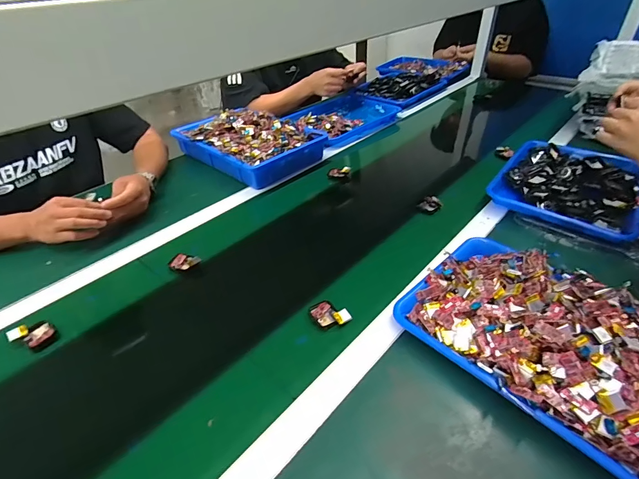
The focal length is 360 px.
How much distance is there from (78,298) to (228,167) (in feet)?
1.33

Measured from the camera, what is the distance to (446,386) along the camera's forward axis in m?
0.43

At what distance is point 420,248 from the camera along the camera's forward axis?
2.071ft

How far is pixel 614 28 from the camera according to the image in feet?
3.65

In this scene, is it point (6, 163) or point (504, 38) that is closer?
point (6, 163)

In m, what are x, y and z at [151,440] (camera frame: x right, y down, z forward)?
(-0.183, 0.218, 0.390)

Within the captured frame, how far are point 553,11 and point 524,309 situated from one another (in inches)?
62.23

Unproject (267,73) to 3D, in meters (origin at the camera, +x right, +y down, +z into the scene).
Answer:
(-0.167, -0.528, 1.145)

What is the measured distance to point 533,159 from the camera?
817 millimetres

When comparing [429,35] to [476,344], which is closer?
[476,344]

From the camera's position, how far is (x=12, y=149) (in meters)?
0.75

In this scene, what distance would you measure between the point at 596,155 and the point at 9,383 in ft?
4.13

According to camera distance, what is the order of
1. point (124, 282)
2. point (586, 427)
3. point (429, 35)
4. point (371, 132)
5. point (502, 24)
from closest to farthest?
point (586, 427)
point (124, 282)
point (371, 132)
point (502, 24)
point (429, 35)

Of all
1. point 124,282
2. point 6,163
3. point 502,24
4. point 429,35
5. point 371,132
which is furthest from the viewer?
point 429,35

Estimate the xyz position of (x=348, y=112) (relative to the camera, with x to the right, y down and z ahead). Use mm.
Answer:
(98, -427, 1208)

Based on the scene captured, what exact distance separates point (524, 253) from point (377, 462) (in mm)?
361

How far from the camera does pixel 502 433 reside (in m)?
0.39

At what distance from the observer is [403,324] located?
0.47m

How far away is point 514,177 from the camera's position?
74.4cm

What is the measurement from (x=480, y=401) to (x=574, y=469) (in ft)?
0.31

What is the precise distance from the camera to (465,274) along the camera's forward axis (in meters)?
0.52

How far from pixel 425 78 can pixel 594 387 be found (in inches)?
46.01
